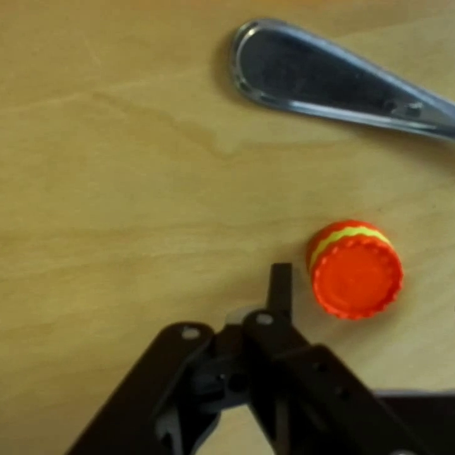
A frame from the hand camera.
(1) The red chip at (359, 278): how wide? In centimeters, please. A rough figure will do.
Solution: 3 centimeters
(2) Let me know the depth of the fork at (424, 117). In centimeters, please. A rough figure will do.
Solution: 15 centimeters
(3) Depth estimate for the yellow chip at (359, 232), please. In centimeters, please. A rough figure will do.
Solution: 16 centimeters
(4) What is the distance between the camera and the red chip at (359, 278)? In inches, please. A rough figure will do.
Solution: 6 inches
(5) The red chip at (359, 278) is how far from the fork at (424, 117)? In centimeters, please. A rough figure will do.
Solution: 6 centimeters
